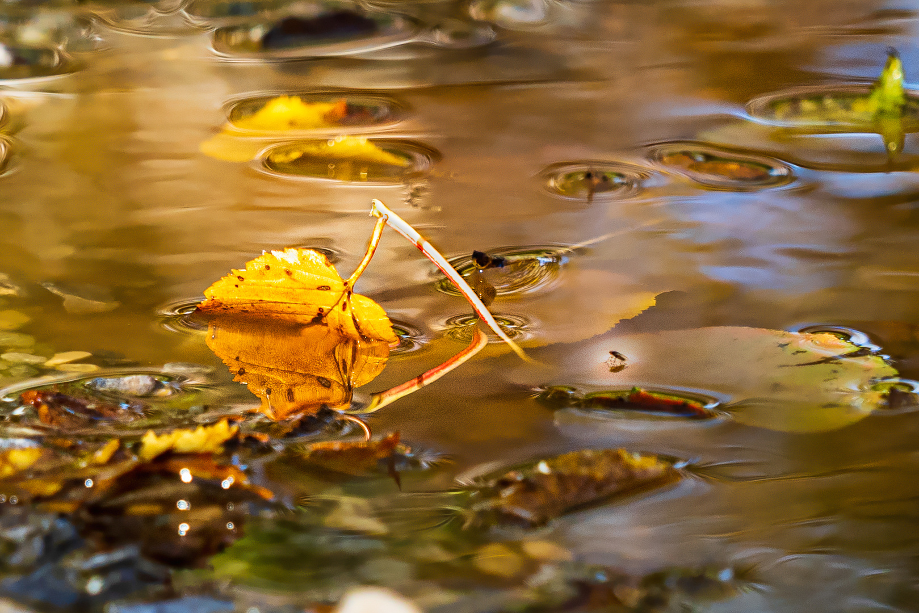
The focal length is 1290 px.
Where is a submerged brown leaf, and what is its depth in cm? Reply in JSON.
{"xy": [571, 485], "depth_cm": 25.9}
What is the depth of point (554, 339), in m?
0.306
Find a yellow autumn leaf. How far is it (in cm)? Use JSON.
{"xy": [298, 295], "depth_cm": 30.7}
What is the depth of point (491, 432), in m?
0.276
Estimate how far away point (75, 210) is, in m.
0.370
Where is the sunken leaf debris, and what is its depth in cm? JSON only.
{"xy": [745, 373], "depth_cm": 29.3}
